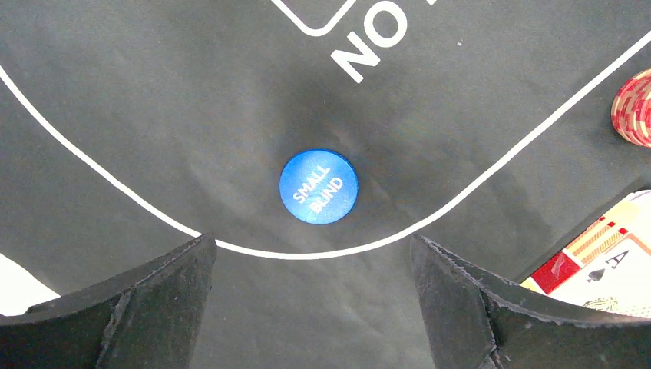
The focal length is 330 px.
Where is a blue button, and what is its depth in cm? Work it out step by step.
Pixel: (319, 184)
Opposite edges: (279, 186), (358, 186)
Span in the image = 358 − 279 = 79 px
True span ≈ 4.9 cm
Depth = focal length × true span / span in the image = 330 × 4.9 / 79 = 20.5 cm
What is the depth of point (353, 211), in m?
0.213
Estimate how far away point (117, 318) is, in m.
0.078
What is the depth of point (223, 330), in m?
0.253
